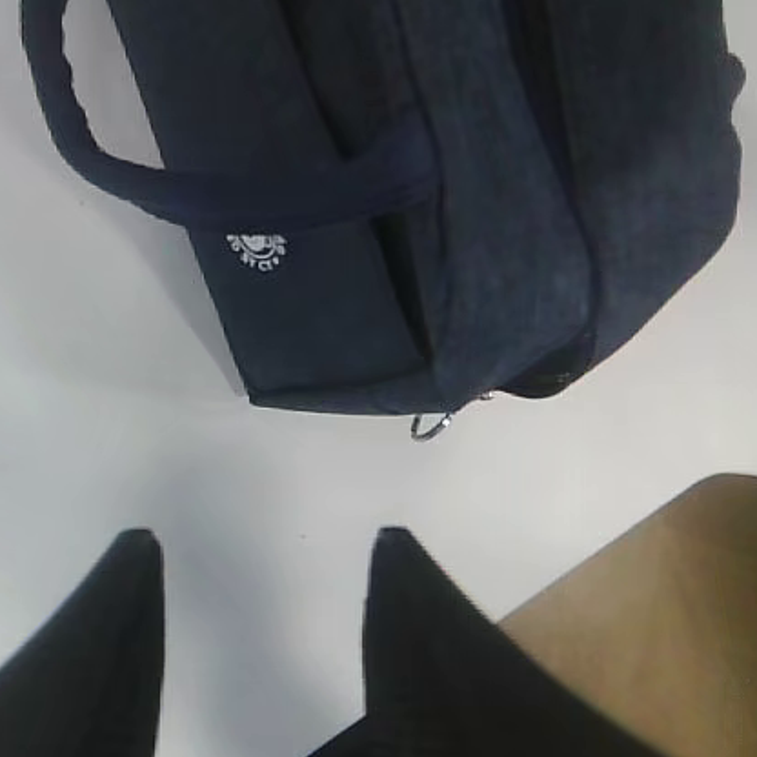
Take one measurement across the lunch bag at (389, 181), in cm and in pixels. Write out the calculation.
Physical span: about 21.3 cm
Edges: (91, 181), (737, 181)
Apparent span = 737 - 91 = 646 px
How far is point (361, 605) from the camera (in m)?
0.45
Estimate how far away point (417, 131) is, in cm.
25.9
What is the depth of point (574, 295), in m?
0.28
